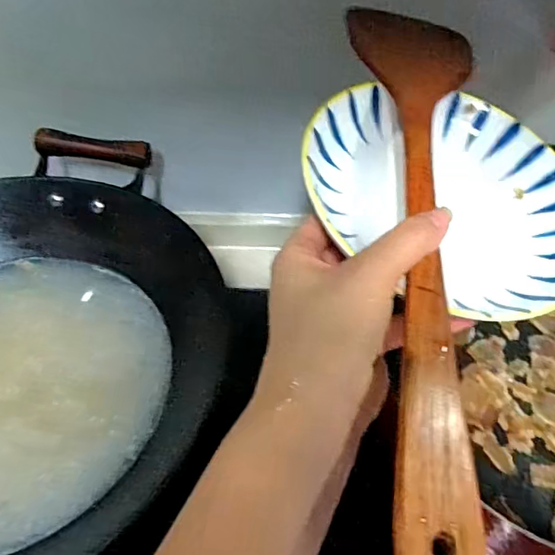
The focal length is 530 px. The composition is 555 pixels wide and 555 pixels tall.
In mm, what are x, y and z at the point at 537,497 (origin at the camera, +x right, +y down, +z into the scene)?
(192, 162, 389)

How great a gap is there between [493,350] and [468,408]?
0.233 ft

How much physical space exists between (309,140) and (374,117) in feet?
0.23

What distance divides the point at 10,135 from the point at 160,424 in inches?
18.04

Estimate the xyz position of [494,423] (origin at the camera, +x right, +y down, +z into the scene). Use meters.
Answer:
(0.178, 0.119, 0.429)

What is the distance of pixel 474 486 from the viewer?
0.20 metres

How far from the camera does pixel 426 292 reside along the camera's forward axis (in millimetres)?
245

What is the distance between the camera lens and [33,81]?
0.66 m

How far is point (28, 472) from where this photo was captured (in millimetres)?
387

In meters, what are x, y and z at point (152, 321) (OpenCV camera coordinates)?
(-0.108, 0.037, 0.466)

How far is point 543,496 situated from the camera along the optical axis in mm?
389

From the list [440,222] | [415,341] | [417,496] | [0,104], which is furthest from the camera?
[0,104]

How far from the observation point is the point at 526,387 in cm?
44.6

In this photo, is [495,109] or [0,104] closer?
[495,109]

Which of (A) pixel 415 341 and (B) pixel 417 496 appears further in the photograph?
(A) pixel 415 341

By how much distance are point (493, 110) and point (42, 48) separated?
555 mm

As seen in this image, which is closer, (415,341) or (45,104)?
(415,341)

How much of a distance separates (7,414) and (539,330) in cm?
46.0

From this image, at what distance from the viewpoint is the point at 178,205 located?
862mm

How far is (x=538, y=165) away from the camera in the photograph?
0.34m

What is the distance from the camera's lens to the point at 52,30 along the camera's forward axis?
655mm

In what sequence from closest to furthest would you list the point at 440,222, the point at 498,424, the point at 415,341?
the point at 415,341 < the point at 440,222 < the point at 498,424

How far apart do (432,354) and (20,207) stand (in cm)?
42.4
